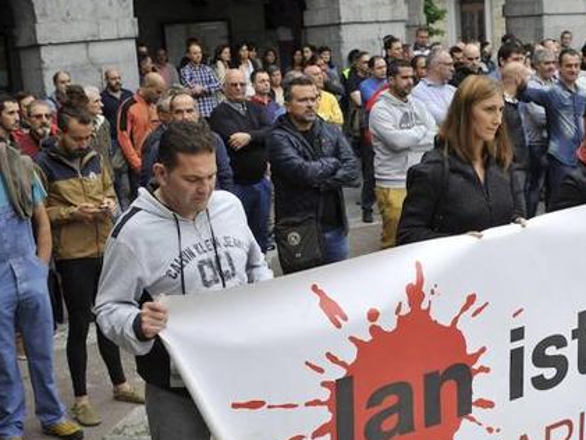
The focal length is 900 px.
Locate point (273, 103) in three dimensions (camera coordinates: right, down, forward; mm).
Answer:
(-183, -1099, 8518)

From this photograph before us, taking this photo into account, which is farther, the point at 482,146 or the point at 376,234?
the point at 376,234

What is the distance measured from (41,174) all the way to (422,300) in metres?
2.49

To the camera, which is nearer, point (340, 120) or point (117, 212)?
point (117, 212)

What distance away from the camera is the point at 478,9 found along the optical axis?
37.4 meters

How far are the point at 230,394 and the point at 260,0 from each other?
56.3 ft

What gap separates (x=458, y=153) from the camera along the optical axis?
156 inches

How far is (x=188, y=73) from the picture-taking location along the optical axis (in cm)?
1202

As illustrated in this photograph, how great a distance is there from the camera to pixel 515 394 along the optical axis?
3.57m

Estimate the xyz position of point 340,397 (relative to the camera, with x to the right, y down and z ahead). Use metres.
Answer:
(0.17, 0.63, 3.16)

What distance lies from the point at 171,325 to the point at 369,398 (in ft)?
2.59

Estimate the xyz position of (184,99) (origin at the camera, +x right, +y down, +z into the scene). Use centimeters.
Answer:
(-68, -75, 566)

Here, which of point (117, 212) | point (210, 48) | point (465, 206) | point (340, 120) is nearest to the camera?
point (465, 206)

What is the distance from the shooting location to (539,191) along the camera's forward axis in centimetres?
852

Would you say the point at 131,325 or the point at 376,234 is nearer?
the point at 131,325

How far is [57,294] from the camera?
6466 millimetres

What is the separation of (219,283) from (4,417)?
2.06 meters

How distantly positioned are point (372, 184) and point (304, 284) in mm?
6807

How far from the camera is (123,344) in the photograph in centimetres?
300

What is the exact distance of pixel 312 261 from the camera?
17.1 feet

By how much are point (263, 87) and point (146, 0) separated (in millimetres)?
10383

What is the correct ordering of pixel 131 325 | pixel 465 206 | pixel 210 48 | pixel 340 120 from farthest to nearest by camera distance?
1. pixel 210 48
2. pixel 340 120
3. pixel 465 206
4. pixel 131 325

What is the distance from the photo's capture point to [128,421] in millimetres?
4933
